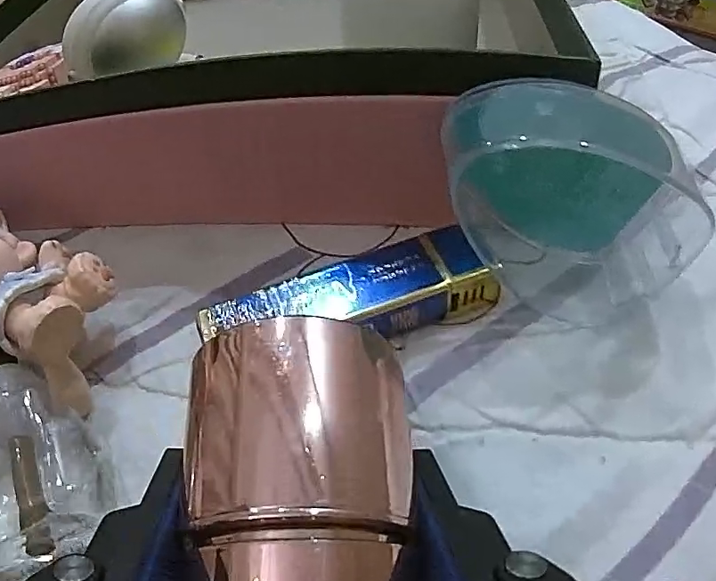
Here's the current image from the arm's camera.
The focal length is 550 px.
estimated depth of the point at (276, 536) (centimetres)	8.2
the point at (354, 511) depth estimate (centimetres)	8.5
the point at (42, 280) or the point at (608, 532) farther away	point at (42, 280)
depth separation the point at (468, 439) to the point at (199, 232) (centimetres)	5.3
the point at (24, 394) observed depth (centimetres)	12.5
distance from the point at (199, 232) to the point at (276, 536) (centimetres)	11.9
